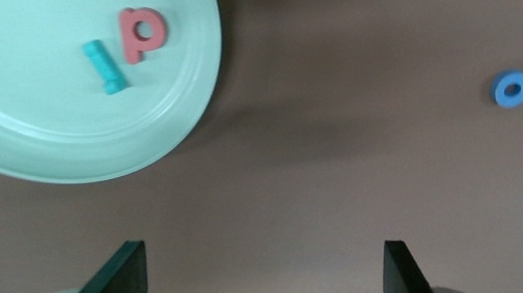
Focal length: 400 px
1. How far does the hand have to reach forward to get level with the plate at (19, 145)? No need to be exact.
approximately 87 millimeters
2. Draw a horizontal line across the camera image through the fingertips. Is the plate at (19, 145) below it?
no
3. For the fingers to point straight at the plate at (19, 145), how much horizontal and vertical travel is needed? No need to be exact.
left: 160 millimeters, then up: 25 millimeters
